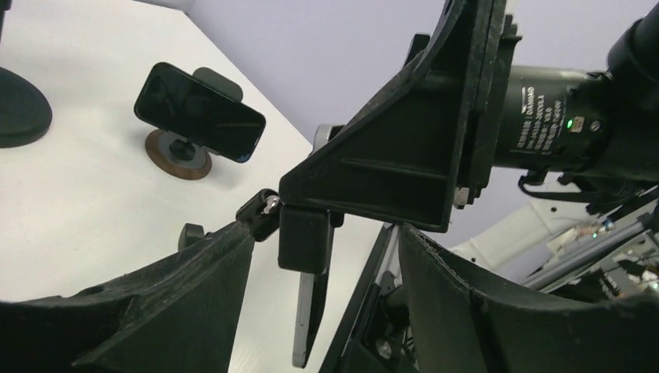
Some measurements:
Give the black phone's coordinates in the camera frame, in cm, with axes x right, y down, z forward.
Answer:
[-18.6, -10.2, 41.0]
